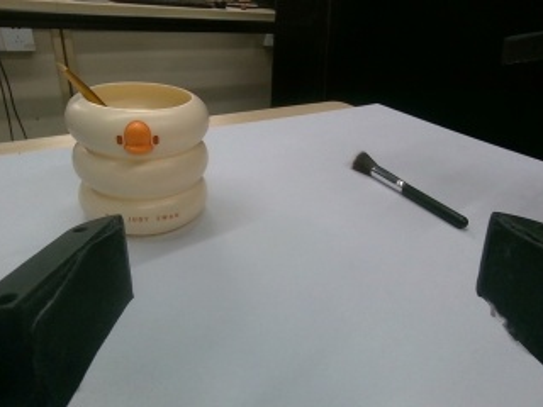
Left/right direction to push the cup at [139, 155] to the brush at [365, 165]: right.
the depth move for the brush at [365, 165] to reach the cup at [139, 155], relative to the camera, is closer
